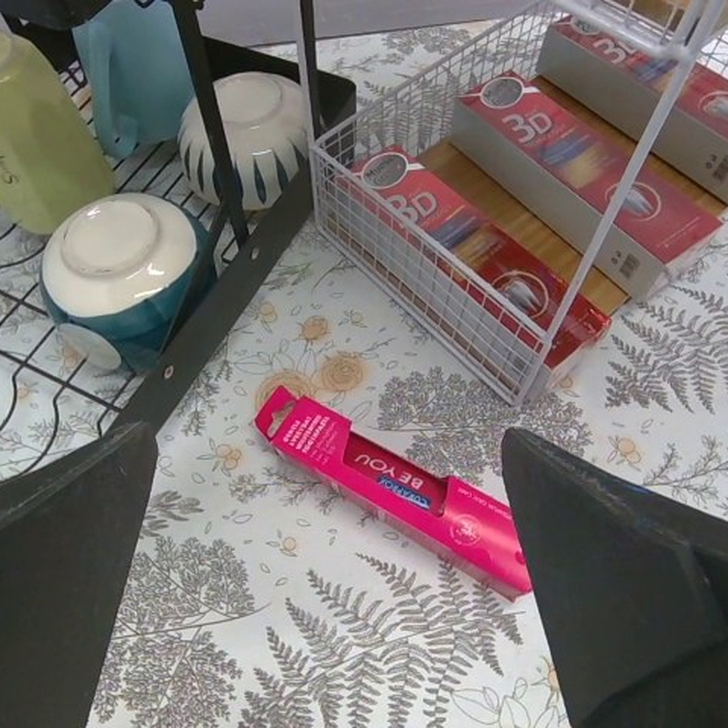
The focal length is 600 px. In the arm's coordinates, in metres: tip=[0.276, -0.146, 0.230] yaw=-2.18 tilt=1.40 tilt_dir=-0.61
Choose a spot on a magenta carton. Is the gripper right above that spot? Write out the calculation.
Magenta carton: pixel (443, 514)
Going straight down, the gripper lands at: (334, 588)
Error right in the image ≈ 0.058 m
Error up in the image ≈ 0.031 m
Image right, in the arm's axes = (cos(yaw), sin(yaw)) = (cos(-2.18), sin(-2.18)) = (-0.572, -0.820)
Image up, in the arm's axes = (-sin(yaw), cos(yaw)) = (0.820, -0.572)
Move = error right × image right + error up × image up = 0.058 × (-0.572, -0.820) + 0.031 × (0.820, -0.572) = (-0.008, -0.065) m
New position = tip + move = (0.276, -0.146) + (-0.008, -0.065) = (0.268, -0.211) m
Distance to move = √((-0.008)² + (-0.065)²) = 0.065 m
Lined up (within 0.02 m)? 0.065 ≥ 0.02, so no
